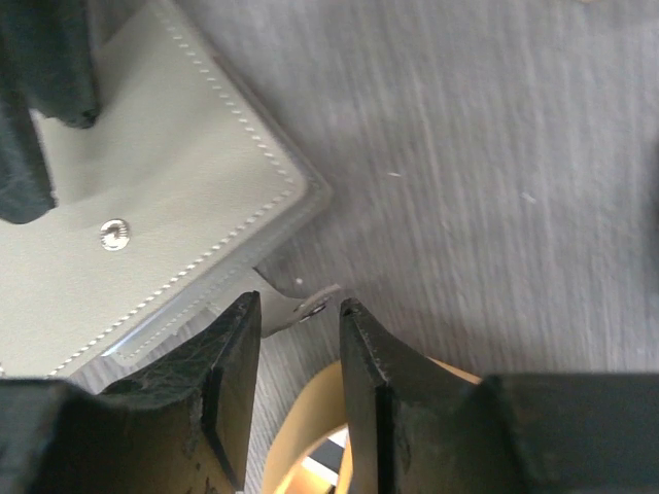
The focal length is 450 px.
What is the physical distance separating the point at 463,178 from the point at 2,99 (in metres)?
0.131

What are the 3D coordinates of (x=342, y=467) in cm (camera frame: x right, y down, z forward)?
(0.5, 8.9, 17.8)

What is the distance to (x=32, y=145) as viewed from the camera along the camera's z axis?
0.091 m

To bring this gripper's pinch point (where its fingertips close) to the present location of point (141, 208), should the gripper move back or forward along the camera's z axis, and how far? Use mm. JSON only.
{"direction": "back", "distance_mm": 23}

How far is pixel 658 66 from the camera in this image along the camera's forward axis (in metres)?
0.146

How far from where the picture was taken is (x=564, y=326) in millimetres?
177

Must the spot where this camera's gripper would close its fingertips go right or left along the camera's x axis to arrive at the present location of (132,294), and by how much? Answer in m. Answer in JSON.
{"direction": "left", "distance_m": 0.046}

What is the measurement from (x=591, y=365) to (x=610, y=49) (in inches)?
4.66

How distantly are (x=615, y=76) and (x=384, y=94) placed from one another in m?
0.074

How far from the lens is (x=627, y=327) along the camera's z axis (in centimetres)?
17.8

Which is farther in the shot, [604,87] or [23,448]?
[604,87]

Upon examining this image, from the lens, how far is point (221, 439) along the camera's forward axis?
82 mm

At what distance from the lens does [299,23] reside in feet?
0.448

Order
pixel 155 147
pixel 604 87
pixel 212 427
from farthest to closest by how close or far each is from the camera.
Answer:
pixel 604 87 → pixel 155 147 → pixel 212 427

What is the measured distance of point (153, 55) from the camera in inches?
5.05

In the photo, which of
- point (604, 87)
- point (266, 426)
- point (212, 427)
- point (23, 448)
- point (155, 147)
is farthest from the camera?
point (266, 426)

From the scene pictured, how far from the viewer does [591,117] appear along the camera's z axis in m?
0.150

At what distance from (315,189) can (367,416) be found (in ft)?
0.280

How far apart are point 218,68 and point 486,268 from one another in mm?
114

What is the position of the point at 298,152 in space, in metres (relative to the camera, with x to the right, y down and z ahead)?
(-0.011, -0.031, 0.149)

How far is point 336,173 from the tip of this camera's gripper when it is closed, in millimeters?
47

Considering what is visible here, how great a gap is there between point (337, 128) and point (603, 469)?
0.425ft

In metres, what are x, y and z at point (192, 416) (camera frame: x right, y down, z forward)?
(-0.020, 0.025, 0.063)

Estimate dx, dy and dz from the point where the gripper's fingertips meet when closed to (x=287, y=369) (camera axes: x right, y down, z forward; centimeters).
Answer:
(-0.6, 2.9, 2.9)

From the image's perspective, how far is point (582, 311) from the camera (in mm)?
175

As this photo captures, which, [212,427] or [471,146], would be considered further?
[471,146]

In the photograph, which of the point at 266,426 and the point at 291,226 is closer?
the point at 291,226
